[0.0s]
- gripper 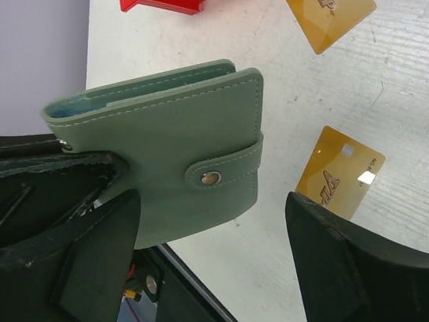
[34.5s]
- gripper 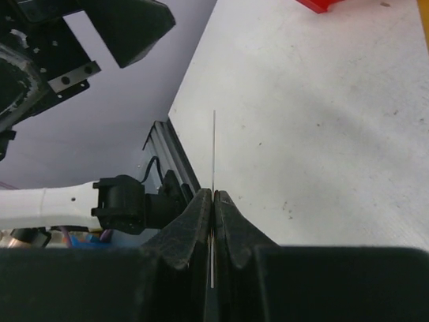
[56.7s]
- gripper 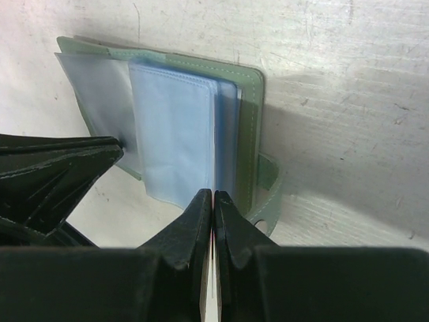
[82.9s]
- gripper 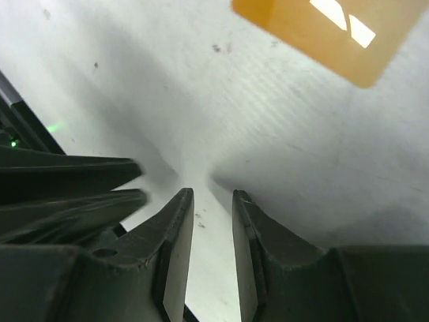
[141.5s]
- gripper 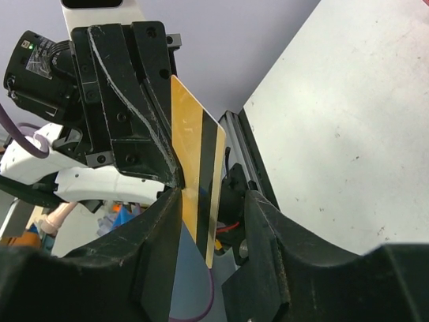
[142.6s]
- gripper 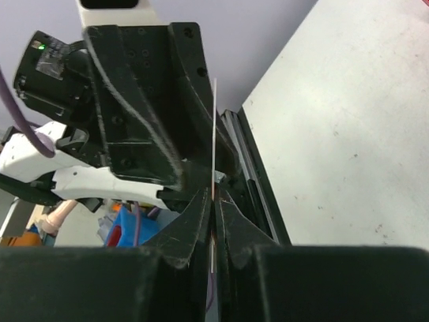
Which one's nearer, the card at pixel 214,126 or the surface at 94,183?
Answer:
card at pixel 214,126
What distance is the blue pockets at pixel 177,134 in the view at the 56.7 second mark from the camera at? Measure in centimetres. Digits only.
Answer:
17.8
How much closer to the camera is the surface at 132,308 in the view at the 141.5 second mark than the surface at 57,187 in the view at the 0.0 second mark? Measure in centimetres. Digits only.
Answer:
6.3
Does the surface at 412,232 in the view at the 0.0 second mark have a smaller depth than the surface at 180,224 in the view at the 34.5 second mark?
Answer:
no
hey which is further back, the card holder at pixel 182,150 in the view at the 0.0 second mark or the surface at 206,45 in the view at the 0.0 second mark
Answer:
surface at 206,45 in the view at the 0.0 second mark
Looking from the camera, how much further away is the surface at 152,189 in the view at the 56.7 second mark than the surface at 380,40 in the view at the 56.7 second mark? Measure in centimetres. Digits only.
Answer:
12.1
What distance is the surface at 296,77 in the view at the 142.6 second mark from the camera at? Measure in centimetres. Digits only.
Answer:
55.6
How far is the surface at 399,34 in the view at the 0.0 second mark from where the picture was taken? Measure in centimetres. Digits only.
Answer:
20.5
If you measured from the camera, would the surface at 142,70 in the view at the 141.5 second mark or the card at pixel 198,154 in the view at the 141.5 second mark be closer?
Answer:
card at pixel 198,154 in the view at the 141.5 second mark
